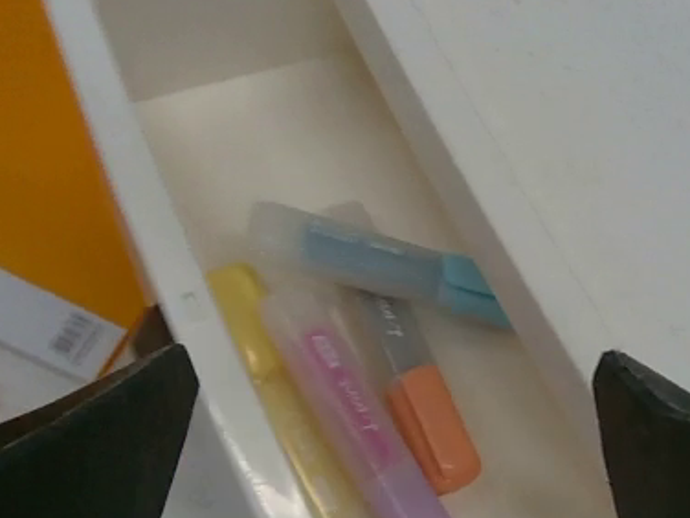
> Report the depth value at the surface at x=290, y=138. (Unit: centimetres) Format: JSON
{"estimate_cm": 31.0}
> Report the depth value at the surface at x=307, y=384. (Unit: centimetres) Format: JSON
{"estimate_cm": 25.4}
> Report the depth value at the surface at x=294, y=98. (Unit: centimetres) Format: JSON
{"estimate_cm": 31.7}
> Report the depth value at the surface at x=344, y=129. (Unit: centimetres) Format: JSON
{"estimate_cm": 31.7}
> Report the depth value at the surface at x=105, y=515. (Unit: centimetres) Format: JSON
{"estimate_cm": 11.3}
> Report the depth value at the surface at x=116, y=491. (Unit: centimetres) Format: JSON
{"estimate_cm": 11.6}
